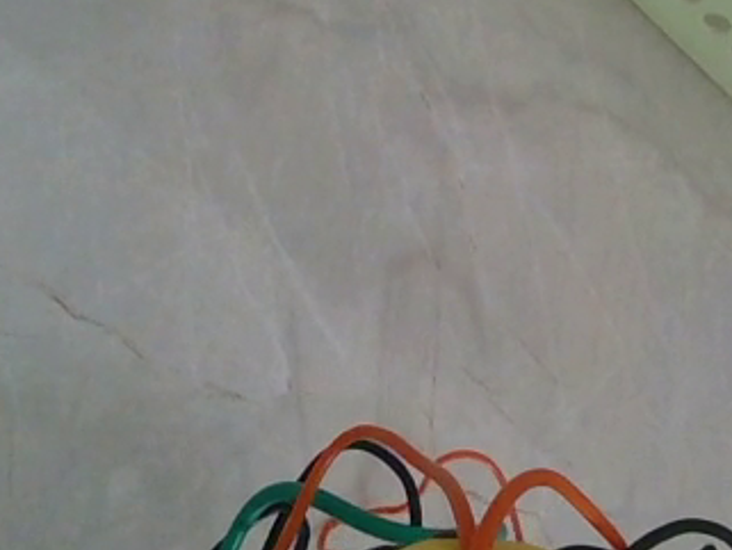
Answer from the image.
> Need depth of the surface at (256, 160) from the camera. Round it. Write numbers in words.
twenty-one centimetres
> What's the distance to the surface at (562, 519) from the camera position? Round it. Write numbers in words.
twenty-four centimetres
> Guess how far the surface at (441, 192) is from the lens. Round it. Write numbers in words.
twenty-three centimetres
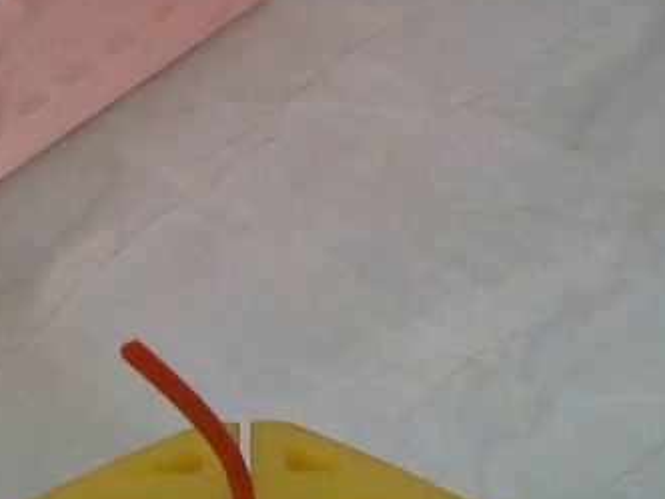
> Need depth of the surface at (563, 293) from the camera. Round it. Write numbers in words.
eighteen centimetres
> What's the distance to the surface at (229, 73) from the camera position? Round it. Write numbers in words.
twenty-two centimetres
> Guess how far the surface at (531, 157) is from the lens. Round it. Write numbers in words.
nineteen centimetres
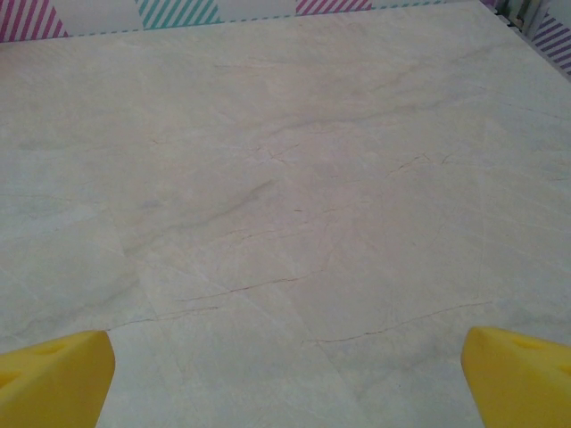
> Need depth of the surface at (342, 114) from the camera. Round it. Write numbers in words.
twenty-six centimetres
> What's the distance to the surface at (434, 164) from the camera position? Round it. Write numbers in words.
twenty-two centimetres
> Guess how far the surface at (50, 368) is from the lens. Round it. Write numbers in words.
seven centimetres
